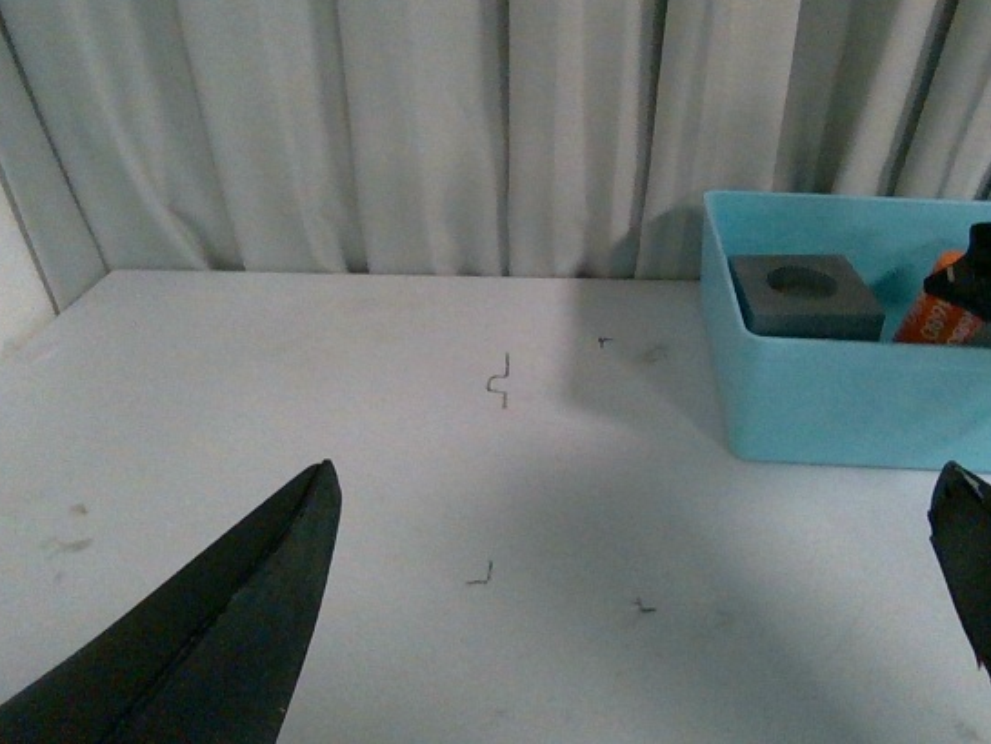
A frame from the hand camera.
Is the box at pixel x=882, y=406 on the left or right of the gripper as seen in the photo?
The lateral correction needed for the box at pixel x=882, y=406 is to the right.
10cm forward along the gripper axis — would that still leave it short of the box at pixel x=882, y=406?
Yes.
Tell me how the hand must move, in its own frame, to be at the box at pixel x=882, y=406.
Measured from the fingertips in gripper coordinates, the box at pixel x=882, y=406 lies 19.3cm to the right, 19.9cm down and 28.0cm forward.
